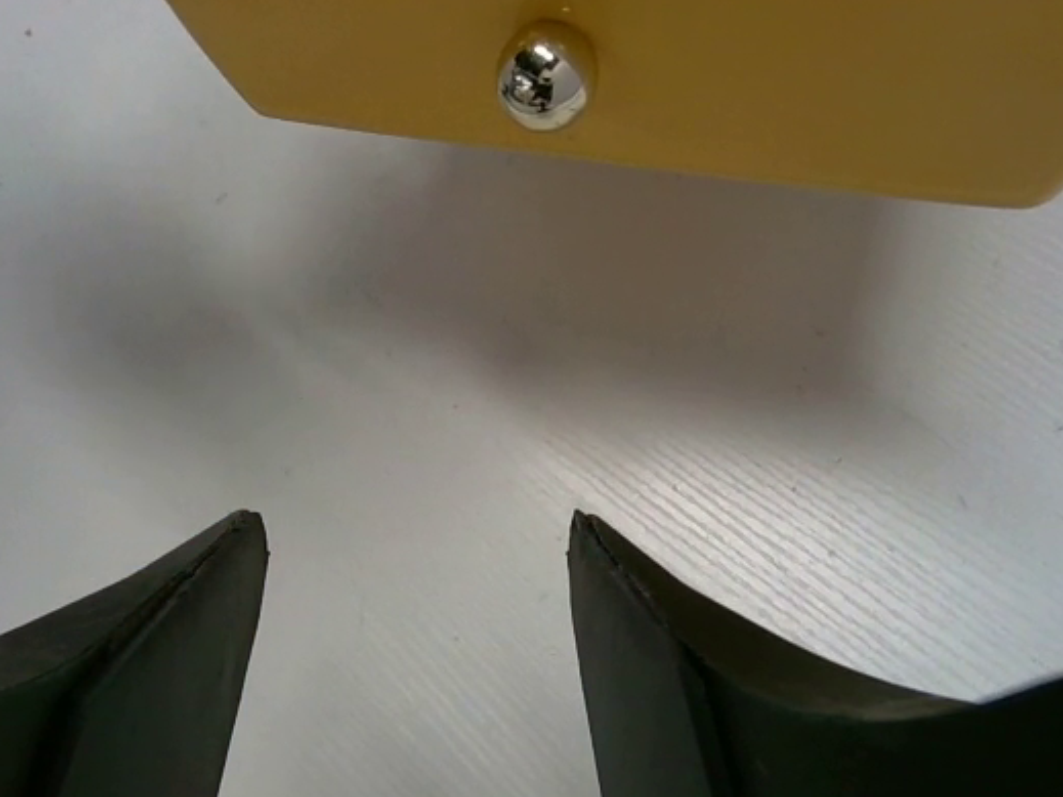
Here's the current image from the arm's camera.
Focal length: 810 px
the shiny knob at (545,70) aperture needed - 20 mm.
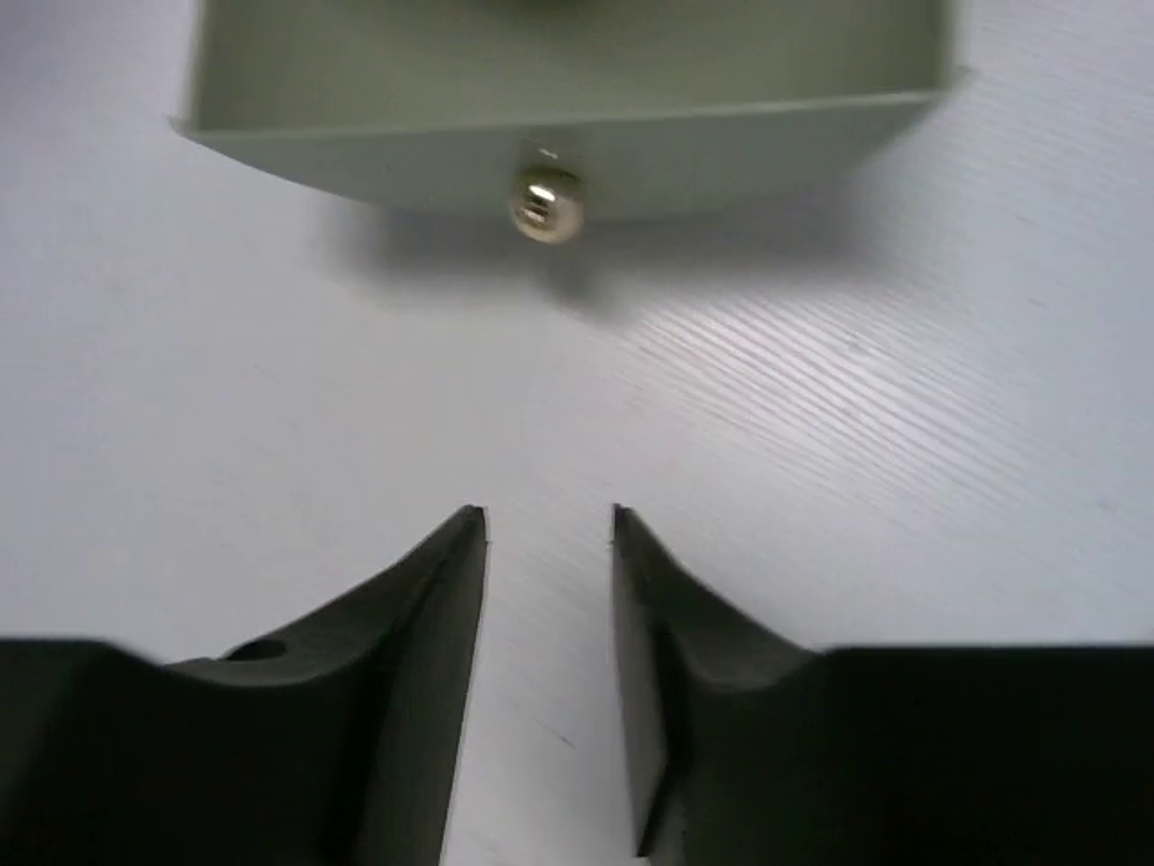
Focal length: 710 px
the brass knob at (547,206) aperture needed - 22 mm.
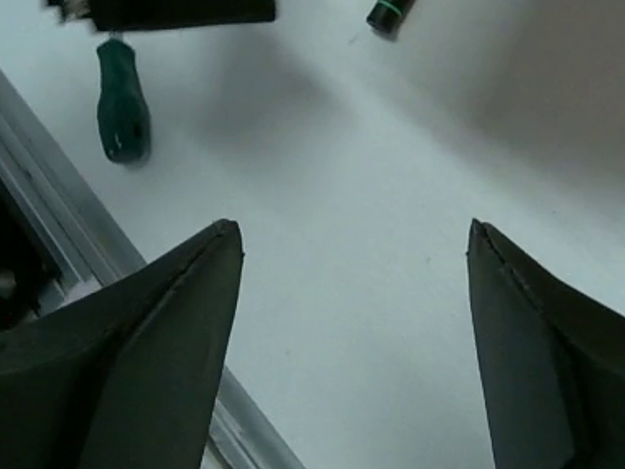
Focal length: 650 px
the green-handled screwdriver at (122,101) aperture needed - 30 mm.
